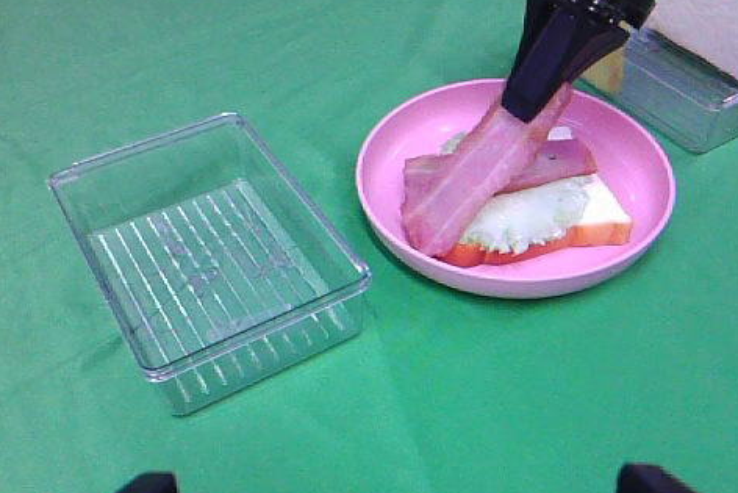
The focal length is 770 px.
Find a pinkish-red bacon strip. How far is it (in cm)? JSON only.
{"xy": [499, 149], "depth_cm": 47.3}
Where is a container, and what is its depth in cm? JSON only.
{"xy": [229, 279], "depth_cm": 49.7}
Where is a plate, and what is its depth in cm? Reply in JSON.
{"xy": [635, 166], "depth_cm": 54.0}
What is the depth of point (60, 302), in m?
0.487
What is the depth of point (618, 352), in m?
0.455
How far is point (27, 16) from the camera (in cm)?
72.4
